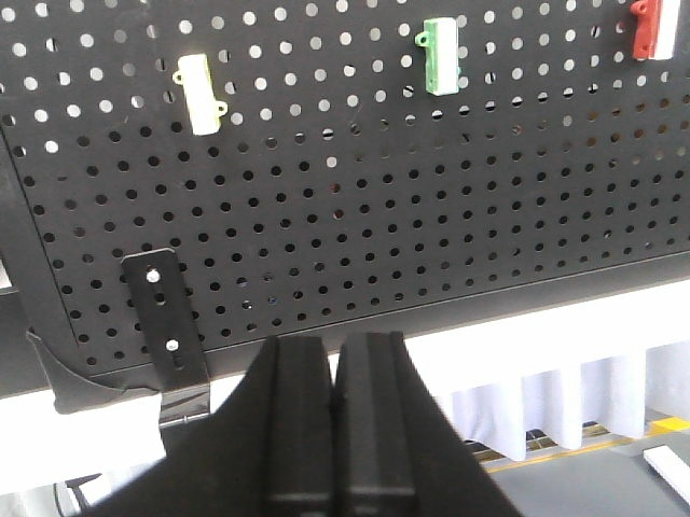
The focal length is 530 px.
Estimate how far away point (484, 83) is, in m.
0.30
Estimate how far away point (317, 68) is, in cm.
28.3
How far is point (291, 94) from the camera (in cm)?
28.5
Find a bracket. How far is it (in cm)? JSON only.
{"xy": [164, 313], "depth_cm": 31.3}
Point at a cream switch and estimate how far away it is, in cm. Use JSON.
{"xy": [201, 94], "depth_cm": 26.4}
